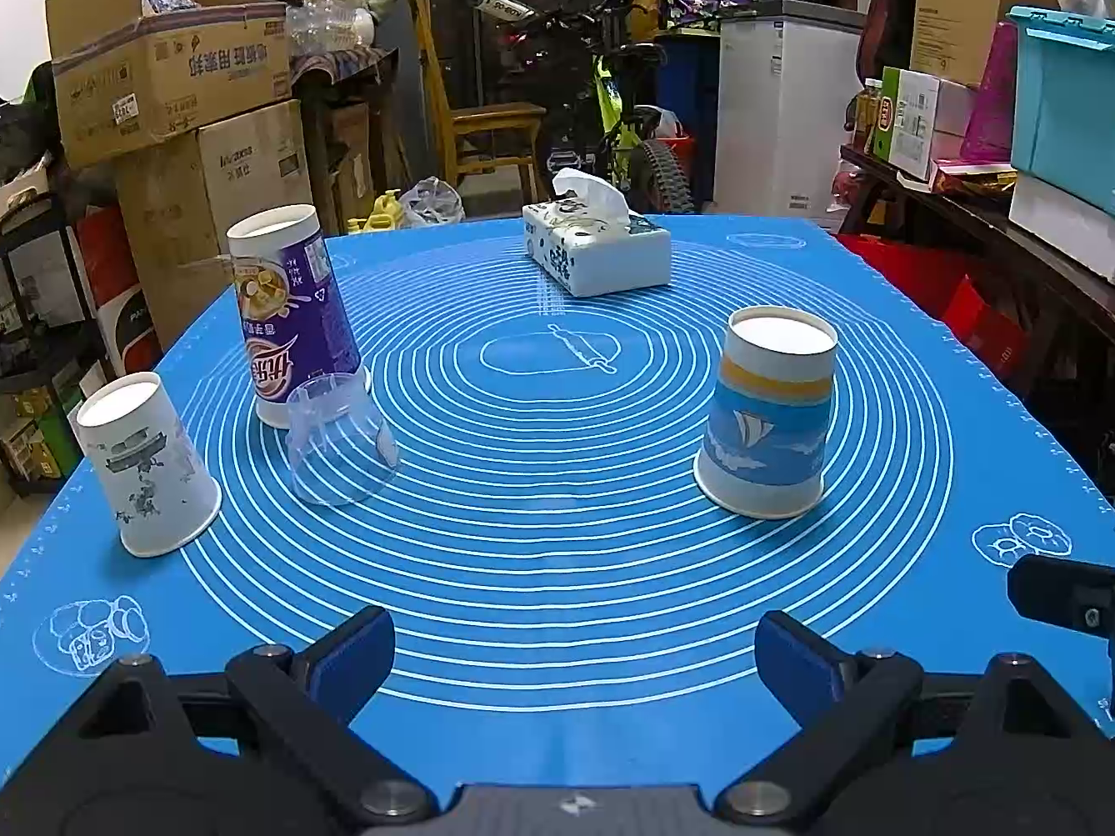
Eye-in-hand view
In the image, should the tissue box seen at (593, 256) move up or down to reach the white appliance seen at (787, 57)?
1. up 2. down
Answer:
1
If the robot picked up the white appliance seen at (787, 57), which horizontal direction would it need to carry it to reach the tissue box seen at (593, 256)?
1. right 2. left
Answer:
2
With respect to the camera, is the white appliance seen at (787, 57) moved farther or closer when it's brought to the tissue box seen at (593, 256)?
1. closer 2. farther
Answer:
1
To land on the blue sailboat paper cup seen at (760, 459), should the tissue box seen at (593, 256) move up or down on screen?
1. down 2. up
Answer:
1
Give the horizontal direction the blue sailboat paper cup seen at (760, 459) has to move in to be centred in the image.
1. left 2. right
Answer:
1
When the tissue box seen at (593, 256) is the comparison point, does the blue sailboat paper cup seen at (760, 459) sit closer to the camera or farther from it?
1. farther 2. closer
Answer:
2
